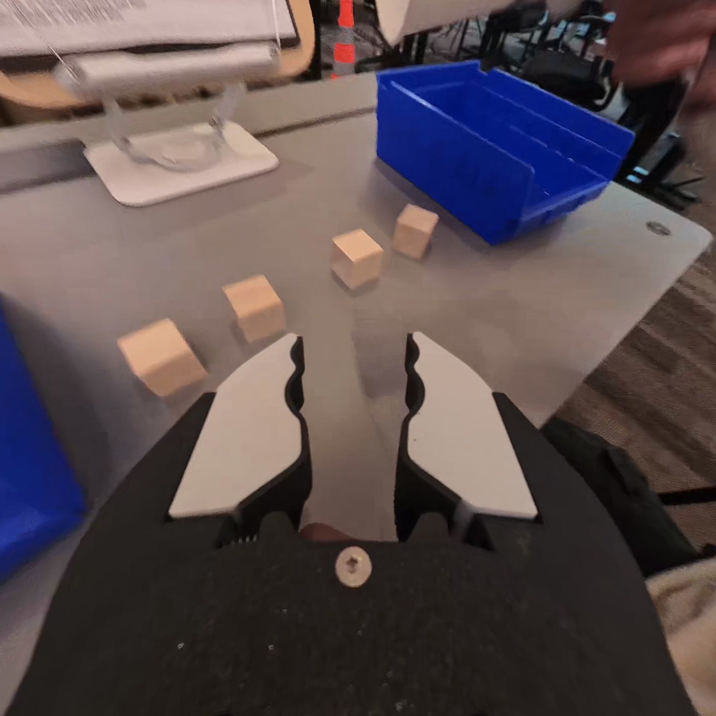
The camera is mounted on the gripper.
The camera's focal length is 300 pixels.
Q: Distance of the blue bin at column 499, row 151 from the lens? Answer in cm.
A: 32.4 cm.
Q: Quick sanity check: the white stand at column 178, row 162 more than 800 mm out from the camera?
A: No.
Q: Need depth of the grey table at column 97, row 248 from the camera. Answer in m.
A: 0.329 m.
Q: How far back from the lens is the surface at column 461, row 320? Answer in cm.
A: 32.4 cm.
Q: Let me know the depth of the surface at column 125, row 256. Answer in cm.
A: 32.7 cm.
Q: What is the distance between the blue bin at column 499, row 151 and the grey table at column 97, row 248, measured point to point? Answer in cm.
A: 45.1 cm.
